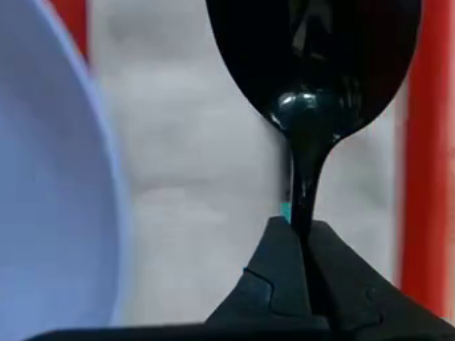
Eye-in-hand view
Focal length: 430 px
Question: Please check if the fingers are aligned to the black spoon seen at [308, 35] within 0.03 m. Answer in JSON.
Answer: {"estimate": false}

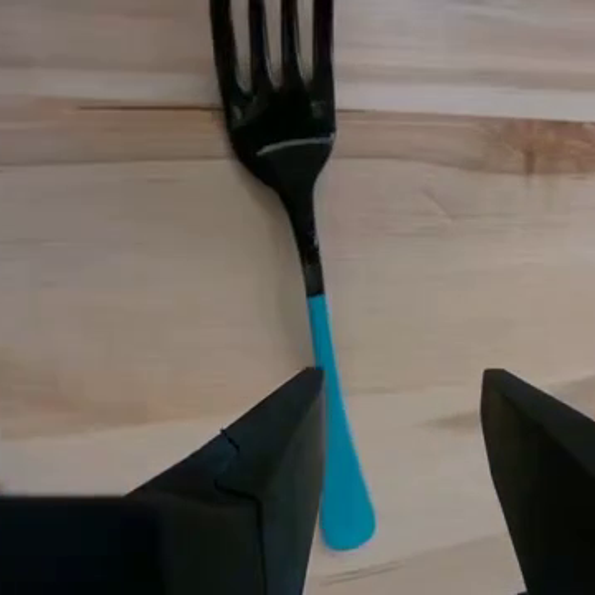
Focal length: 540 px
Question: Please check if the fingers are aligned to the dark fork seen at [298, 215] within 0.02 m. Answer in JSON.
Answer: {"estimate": false}

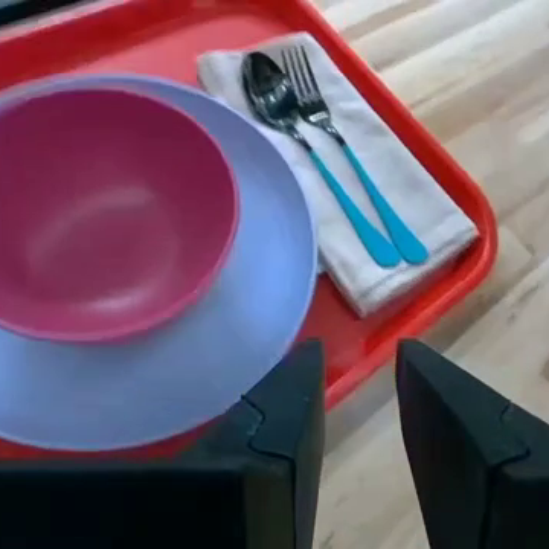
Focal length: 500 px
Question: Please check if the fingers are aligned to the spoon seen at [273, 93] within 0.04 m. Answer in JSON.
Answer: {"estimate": false}

